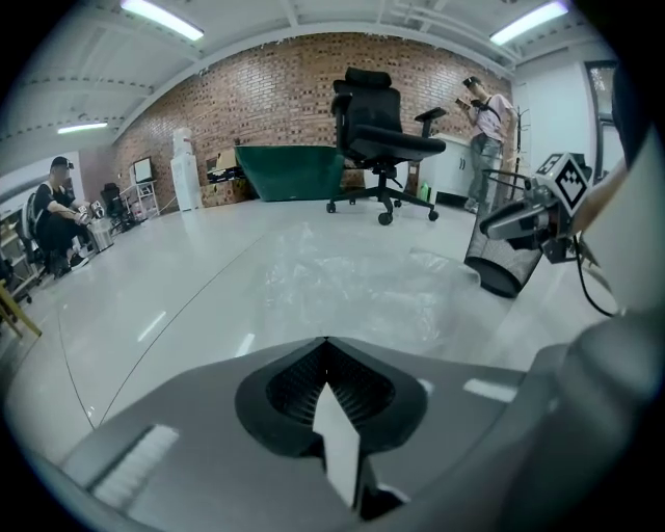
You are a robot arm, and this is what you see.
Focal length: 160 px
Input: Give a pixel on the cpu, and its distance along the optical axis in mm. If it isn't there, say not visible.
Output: not visible
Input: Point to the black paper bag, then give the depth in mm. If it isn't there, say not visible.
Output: not visible
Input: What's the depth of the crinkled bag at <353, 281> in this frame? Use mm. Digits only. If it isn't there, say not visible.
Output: 342
